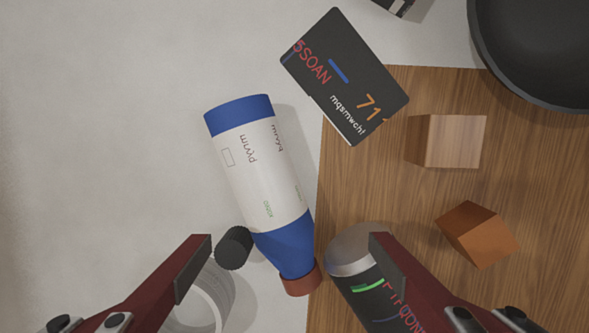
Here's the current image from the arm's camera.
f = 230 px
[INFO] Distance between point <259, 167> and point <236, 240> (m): 0.067
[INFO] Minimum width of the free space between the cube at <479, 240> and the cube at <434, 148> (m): 0.035
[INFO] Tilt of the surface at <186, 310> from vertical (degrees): 90
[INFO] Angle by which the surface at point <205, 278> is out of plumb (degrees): 0
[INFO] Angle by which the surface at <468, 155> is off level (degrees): 0
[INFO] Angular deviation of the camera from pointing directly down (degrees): 10
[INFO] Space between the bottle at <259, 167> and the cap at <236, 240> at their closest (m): 0.010
